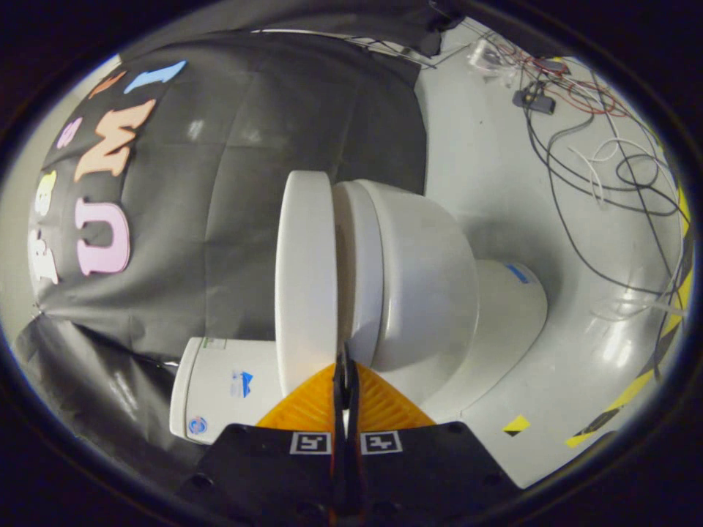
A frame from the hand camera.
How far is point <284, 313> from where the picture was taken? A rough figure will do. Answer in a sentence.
Point <284, 313> lies at roughly 13 cm from the camera.

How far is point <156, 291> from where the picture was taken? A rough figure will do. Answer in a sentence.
Point <156, 291> lies at roughly 59 cm from the camera.

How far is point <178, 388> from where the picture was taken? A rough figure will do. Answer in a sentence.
Point <178, 388> lies at roughly 32 cm from the camera.

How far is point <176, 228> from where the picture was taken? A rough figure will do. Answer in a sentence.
Point <176, 228> lies at roughly 57 cm from the camera.

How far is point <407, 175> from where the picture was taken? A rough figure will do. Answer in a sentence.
Point <407, 175> lies at roughly 73 cm from the camera.

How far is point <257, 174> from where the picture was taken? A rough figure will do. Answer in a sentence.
Point <257, 174> lies at roughly 60 cm from the camera.

